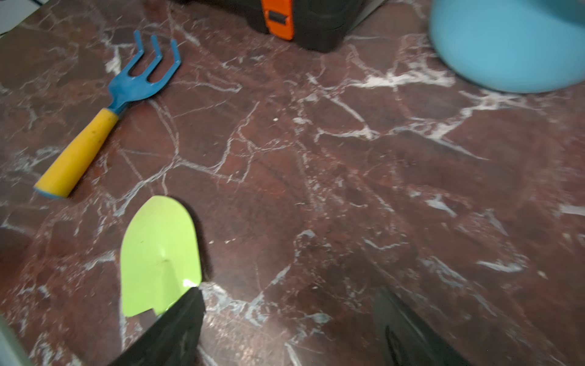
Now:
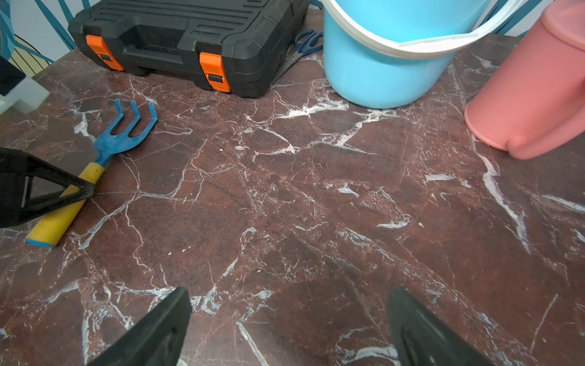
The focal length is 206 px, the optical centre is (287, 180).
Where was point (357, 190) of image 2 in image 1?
[454, 207]
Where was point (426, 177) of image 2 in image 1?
[560, 208]
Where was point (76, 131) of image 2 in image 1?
[108, 69]
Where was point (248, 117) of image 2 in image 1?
[312, 79]
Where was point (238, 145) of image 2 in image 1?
[297, 117]
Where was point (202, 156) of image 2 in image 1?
[251, 124]
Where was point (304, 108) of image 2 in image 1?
[390, 76]
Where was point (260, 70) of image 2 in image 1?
[343, 12]
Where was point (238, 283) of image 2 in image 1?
[289, 297]
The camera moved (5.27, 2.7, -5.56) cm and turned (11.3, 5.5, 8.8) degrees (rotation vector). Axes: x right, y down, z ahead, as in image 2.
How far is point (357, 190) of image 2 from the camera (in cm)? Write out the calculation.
Same point in image 1: (454, 207)
Lens distortion: small
Without the rotation = (454, 207) rotated by (-11.3, -5.5, -8.8) degrees = (433, 222)
Shift in x = 433 - 357 = 76 px
Pixels from centre = 433 - 287 = 146 px
Depth = (focal length * move right - pixels from centre * move ahead) / shift = (206 * 5.27 - 146 * (-5.56)) / 76 = (1085.62 - (-811.76)) / 76 = 1897.38 / 76 = 25.0 cm
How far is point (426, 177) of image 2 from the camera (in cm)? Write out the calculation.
Same point in image 1: (560, 208)
Lens distortion: small
Without the rotation = (560, 208) rotated by (-11.3, -5.5, -8.8) degrees = (521, 207)
Shift in x = 521 - 426 = 95 px
Pixels from centre = 521 - 287 = 234 px
Depth = (focal length * move right - pixels from centre * move ahead) / shift = (206 * 5.27 - 234 * (-5.56)) / 95 = (1085.62 - (-1301.04)) / 95 = 2386.66 / 95 = 25.1 cm
